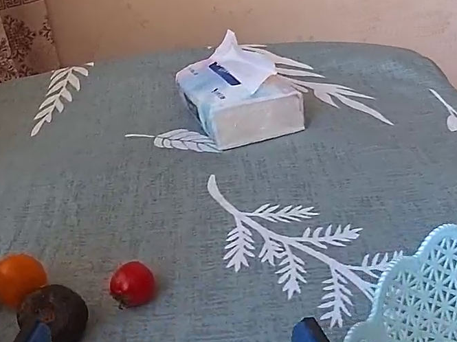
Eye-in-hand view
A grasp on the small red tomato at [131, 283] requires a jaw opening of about 2.8 centimetres.
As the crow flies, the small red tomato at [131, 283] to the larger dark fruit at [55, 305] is 4.7 centimetres.
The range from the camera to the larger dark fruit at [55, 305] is 23.4 centimetres.
